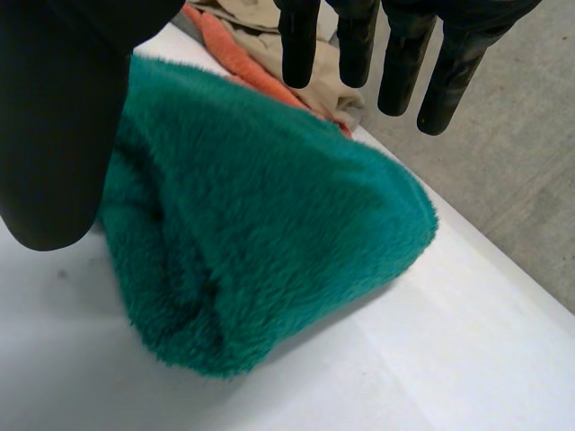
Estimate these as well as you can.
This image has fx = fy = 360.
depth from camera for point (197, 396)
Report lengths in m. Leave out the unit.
0.120

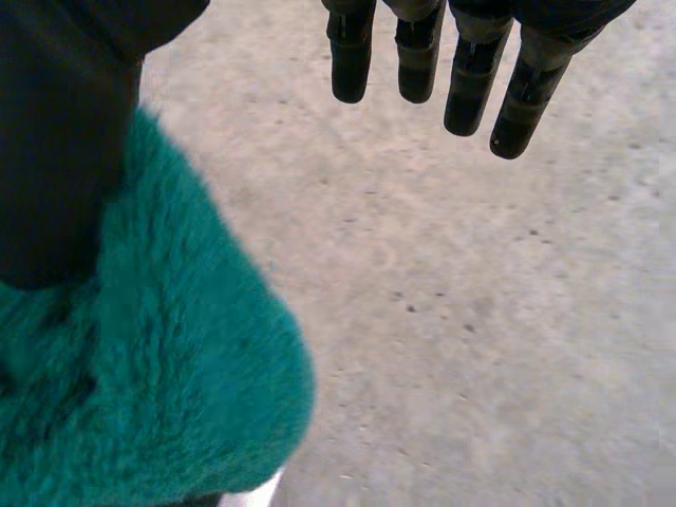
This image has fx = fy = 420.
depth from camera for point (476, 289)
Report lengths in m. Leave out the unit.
0.508

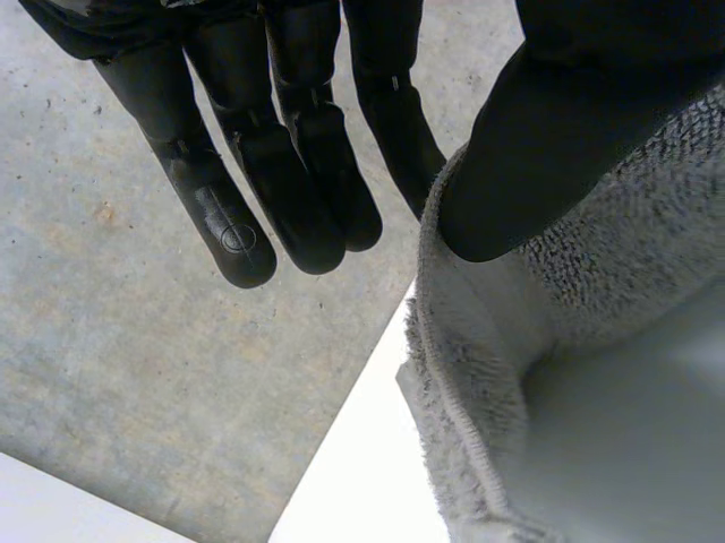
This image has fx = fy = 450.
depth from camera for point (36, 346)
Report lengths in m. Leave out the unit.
0.568

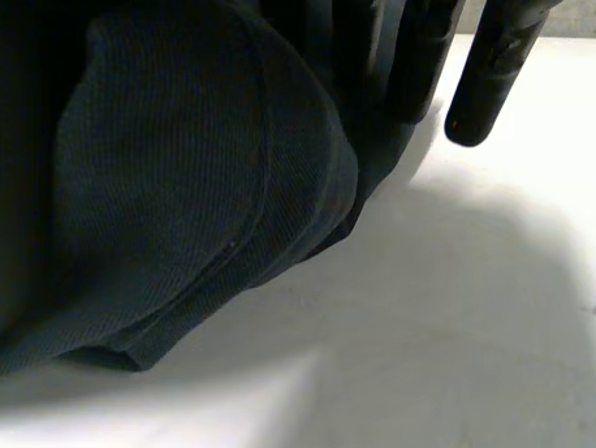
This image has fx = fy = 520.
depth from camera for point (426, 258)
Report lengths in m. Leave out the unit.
0.150

